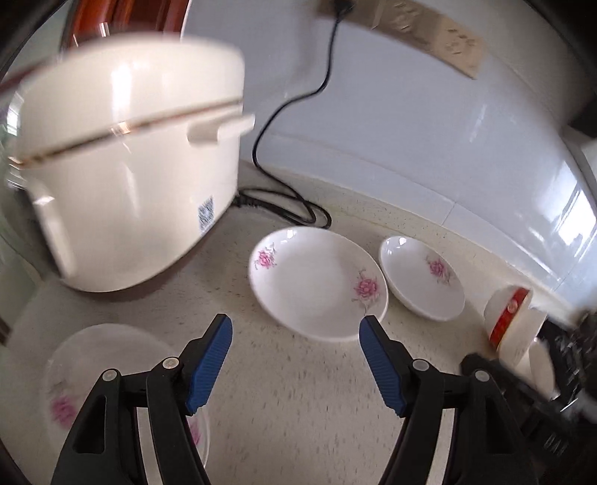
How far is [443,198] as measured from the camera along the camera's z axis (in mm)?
336

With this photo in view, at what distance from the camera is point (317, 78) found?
0.872 ft

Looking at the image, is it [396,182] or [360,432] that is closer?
[360,432]

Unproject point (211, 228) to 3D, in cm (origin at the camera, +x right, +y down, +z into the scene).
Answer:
(-10.8, -3.5, 28.5)

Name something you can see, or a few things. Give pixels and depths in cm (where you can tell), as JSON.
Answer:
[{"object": "cream rice cooker", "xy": [126, 168], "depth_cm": 10.6}, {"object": "red-banded white bowl", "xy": [509, 320]}]

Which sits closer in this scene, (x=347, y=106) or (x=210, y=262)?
(x=210, y=262)

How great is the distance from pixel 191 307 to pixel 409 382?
0.195 m

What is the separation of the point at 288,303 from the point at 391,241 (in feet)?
0.609

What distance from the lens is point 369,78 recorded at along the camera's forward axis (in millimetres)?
249

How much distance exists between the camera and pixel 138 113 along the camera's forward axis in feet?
0.301

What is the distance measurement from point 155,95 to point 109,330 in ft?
0.649

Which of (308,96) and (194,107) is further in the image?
(308,96)

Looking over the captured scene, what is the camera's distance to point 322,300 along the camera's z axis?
0.242 meters

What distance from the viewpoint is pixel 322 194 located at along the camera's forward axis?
0.379 meters

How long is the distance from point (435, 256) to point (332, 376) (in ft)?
0.868

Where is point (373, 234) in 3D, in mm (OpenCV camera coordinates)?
(129, -35, 360)

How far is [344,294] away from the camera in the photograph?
25.6 centimetres

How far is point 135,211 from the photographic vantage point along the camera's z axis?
0.127m
